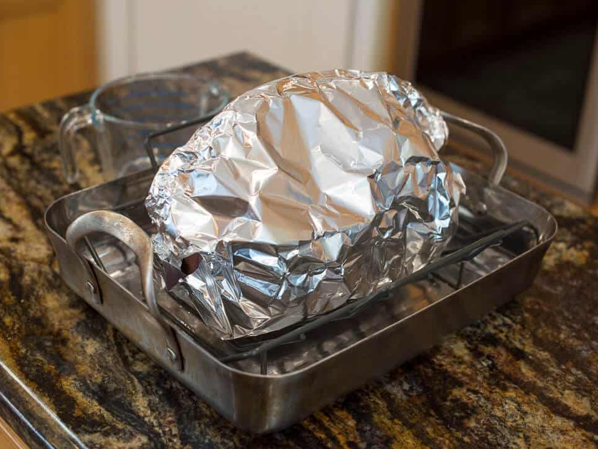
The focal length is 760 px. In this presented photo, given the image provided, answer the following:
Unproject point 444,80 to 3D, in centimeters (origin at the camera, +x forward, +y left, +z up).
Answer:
(179, -34, 34)

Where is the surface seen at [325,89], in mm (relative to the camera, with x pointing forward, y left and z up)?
(641, -23, 114)

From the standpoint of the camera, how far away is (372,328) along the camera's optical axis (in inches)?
24.9

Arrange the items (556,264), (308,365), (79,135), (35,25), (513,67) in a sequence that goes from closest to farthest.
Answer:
(308,365), (556,264), (79,135), (513,67), (35,25)

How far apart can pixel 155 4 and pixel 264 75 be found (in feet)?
3.27

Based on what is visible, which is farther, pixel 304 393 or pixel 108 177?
pixel 108 177

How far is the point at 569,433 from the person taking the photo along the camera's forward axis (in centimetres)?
58

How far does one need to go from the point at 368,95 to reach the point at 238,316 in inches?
8.8

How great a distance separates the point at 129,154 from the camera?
0.83 m

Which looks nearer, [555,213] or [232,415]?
[232,415]

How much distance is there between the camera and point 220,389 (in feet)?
1.76

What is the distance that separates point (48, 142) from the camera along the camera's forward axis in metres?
0.96

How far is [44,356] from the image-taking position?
2.03ft

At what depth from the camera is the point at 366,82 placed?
0.67 meters

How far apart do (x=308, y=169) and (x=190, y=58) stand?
5.07 feet

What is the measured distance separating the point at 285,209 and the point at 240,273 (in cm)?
6

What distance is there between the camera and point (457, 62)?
1.75 m

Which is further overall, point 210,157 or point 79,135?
point 79,135

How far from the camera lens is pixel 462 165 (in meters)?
0.95

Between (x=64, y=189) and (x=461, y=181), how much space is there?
448mm

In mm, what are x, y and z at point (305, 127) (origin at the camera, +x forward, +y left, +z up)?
(602, -5, 76)

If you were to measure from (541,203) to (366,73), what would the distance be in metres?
0.32

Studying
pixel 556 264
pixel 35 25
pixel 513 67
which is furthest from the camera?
pixel 35 25
